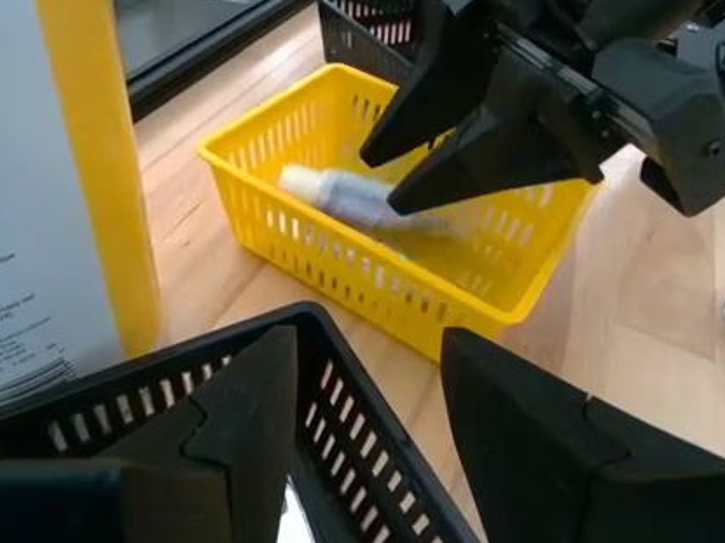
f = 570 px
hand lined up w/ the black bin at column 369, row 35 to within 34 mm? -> no
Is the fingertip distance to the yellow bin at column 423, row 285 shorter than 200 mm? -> yes
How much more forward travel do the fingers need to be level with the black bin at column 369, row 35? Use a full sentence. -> Ignoring sideways offset, the black bin at column 369, row 35 is ahead of the fingertips along the approach axis by 277 mm.
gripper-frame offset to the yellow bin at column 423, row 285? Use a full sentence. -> In the end effector's own frame, reaching the yellow bin at column 423, row 285 takes a move of 27 mm right, 25 mm down and 96 mm forward.
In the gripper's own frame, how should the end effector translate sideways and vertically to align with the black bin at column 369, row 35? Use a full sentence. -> The in-plane displacement from the gripper axis to the black bin at column 369, row 35 amounts to 19 mm right and 66 mm up.
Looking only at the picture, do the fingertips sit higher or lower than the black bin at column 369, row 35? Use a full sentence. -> In the picture, the fingertips appear lower than the black bin at column 369, row 35.
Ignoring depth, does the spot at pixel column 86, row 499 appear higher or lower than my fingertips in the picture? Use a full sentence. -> In the picture, the spot at pixel column 86, row 499 appears lower than the fingertips.
